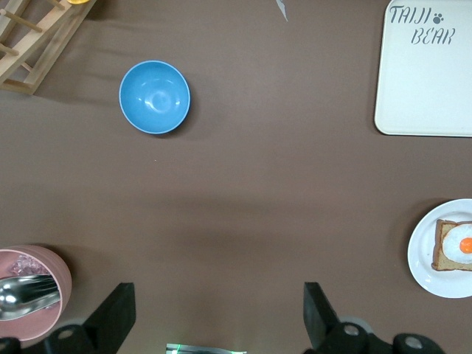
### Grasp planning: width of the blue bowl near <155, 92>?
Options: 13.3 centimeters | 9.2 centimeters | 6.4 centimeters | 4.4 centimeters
13.3 centimeters

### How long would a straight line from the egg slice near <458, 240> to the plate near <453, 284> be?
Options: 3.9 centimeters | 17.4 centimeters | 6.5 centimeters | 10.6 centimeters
10.6 centimeters

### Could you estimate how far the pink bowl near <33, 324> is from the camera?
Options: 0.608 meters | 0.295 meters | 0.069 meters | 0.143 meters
0.608 meters

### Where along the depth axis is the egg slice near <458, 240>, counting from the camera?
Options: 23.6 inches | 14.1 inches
23.6 inches

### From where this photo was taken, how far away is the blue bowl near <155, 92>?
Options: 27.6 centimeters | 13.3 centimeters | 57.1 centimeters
57.1 centimeters

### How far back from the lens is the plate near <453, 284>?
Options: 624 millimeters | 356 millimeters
624 millimeters

